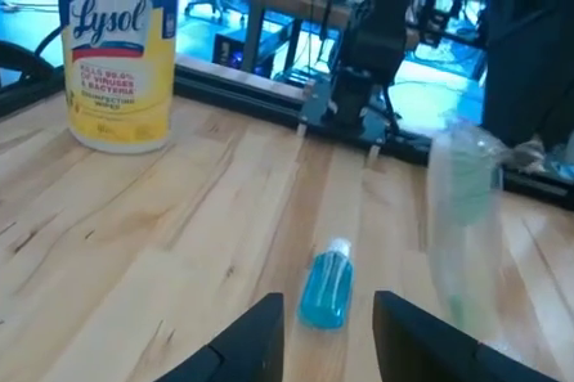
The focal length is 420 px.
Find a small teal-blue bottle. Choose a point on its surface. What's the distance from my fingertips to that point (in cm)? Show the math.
Where the fingertips would meet: at (333, 308), depth ≈ 11.0 cm
Small teal-blue bottle: at (327, 290), depth ≈ 32.2 cm
Ahead = object depth - fingertip depth = 32.2 - 11.0 = 21.2 cm
Right of the fingertips ≈ 1.5 cm
Down from the fingertips ≈ 2.3 cm
Distance = √(ahead² + right² + down²) = √(21.2² + 1.5² + 2.3²) = 21.4 cm
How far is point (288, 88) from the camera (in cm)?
71.1
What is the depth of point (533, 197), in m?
0.60
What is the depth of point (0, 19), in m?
3.18
